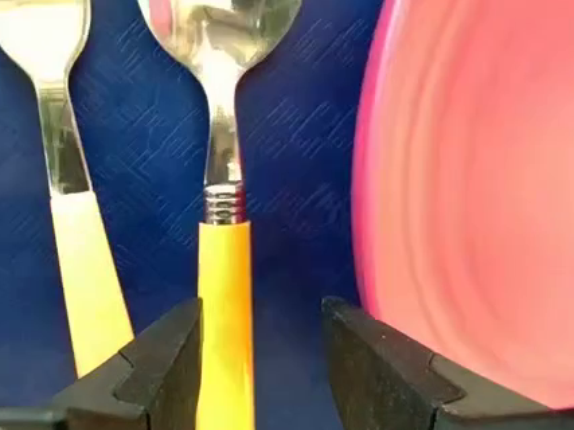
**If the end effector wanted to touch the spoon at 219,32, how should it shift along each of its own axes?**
Using the gripper's own axes, the move from the fingertips to the spoon at 219,32 is 0.012 m left, 0.067 m up and 0.017 m forward.

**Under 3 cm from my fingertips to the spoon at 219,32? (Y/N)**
N

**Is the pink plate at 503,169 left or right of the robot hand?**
The lateral correction needed for the pink plate at 503,169 is to the right.

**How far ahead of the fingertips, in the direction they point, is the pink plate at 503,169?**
The approach-axis offset between the TCP and the pink plate at 503,169 is 0.032 m.

